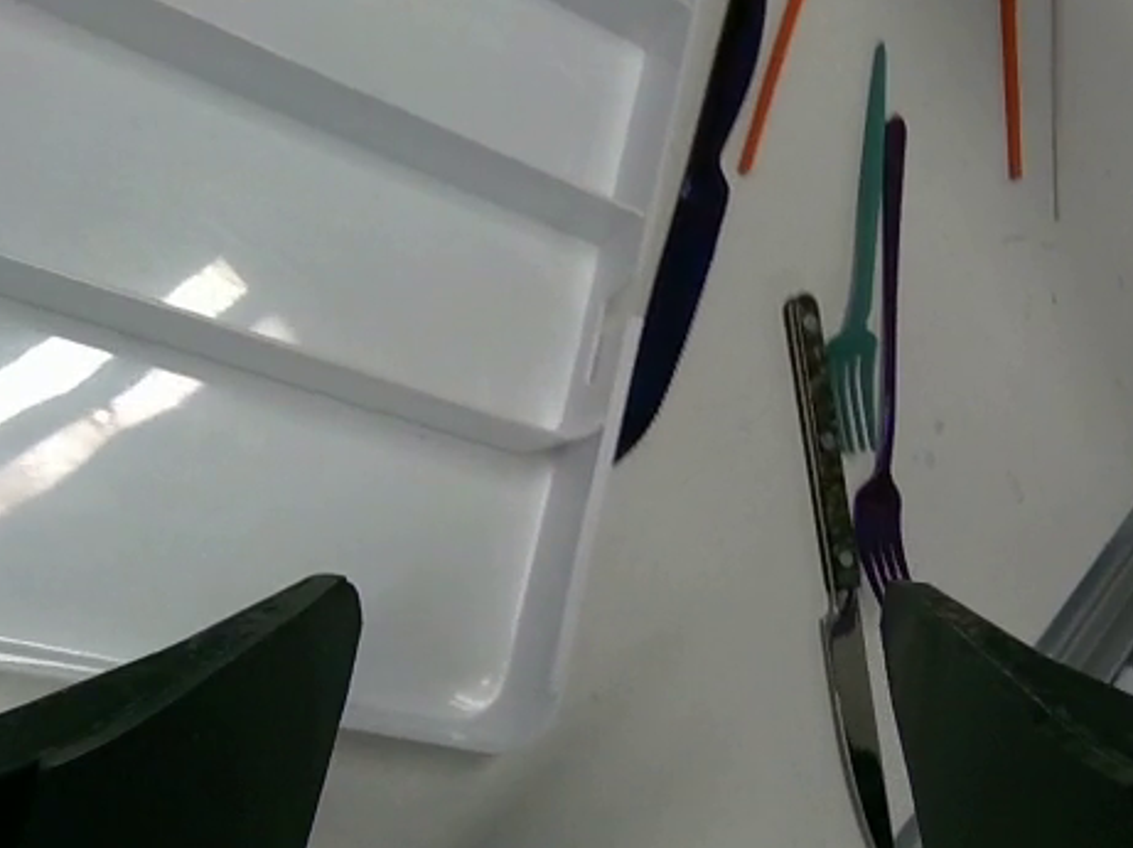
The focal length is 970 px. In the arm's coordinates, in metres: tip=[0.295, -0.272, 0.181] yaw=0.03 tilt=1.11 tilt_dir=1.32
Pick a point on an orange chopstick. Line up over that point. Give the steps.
Orange chopstick: pixel (770, 79)
Where the gripper would land: (372, 618)
Gap right in the picture ≈ 0.141 m
Gap up in the picture ≈ 0.213 m
Picture right, in the arm's axes = (cos(yaw), sin(yaw)) = (cos(0.03), sin(0.03)) = (1.000, 0.030)
Picture up, in the arm's axes = (-sin(yaw), cos(yaw)) = (-0.030, 1.000)
Move = gap right · picture right + gap up · picture up = 0.141 · (1.000, 0.030) + 0.213 · (-0.030, 1.000) = (0.135, 0.217) m
New position = tip + move = (0.295, -0.272) + (0.135, 0.217) = (0.430, -0.055) m
Length of the move = √(0.135² + 0.217²) = 0.256 m
Already lined up (within 0.02 m)? 0.256 ≥ 0.02, so no
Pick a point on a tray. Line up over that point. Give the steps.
Tray: pixel (271, 188)
Where the gripper would land: (372, 618)
Gap right in the picture ≈ -0.038 m
Gap up in the picture ≈ 0.126 m
Picture right, in the arm's axes = (cos(yaw), sin(yaw)) = (cos(0.03), sin(0.03)) = (1.000, 0.030)
Picture up, in the arm's axes = (-sin(yaw), cos(yaw)) = (-0.030, 1.000)
Move = gap right · picture right + gap up · picture up = -0.038 · (1.000, 0.030) + 0.126 · (-0.030, 1.000) = (-0.042, 0.125) m
New position = tip + move = (0.295, -0.272) + (-0.042, 0.125) = (0.253, -0.147) m
Length of the move = √((-0.042)² + 0.125²) = 0.132 m
Already lined up (within 0.02 m)? 0.132 ≥ 0.02, so no
